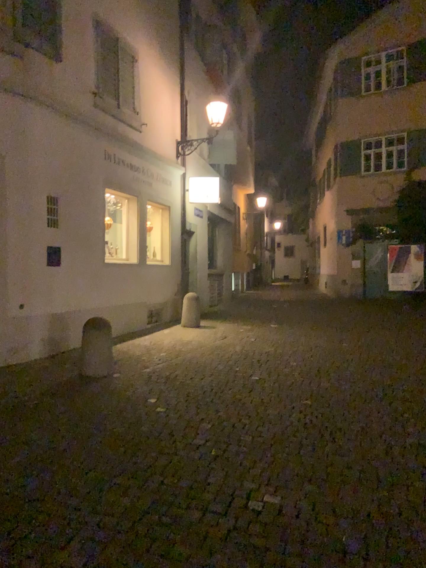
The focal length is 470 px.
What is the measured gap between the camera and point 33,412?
4.26 meters

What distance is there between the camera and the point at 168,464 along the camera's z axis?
3.38 meters

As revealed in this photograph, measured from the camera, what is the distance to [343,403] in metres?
4.77

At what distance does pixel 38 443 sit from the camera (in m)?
3.64

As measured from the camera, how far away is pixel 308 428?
13.5 feet

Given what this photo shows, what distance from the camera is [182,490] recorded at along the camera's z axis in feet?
9.87

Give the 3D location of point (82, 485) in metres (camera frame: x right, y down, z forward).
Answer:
(-0.83, 1.34, 3.03)

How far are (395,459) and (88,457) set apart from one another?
7.46 feet

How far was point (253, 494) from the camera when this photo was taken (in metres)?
2.97

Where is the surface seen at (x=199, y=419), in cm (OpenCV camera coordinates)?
(-11, 128, 428)

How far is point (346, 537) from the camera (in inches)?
101

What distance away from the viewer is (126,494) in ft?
9.66

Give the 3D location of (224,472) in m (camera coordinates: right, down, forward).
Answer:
(0.08, 1.35, 3.27)

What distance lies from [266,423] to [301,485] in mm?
1125
